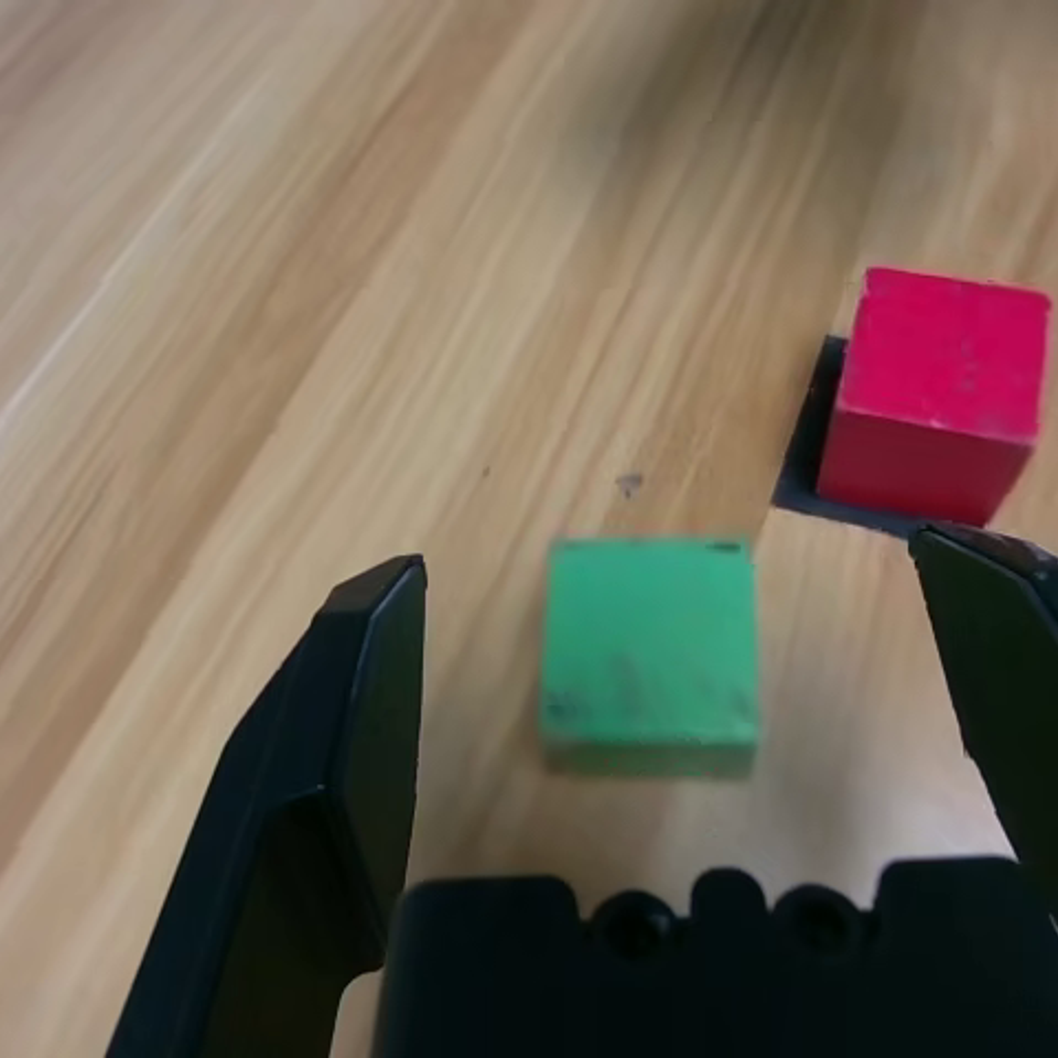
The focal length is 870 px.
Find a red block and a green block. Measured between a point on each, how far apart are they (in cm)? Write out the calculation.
Red block: at (933, 430), depth ~ 17.9 cm
Green block: at (649, 693), depth ~ 16.6 cm
Gap across the image ~ 7.9 cm
Depth gap = 17.9 - 16.6 = 1.3 cm
Straight-line distance = sqrt(gap across the image**2 + depth gap**2) = sqrt(7.9**2 + 1.3**2) = 8.0 cm
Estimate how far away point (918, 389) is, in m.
0.181
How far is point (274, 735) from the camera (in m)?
0.081
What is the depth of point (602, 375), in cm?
23.9
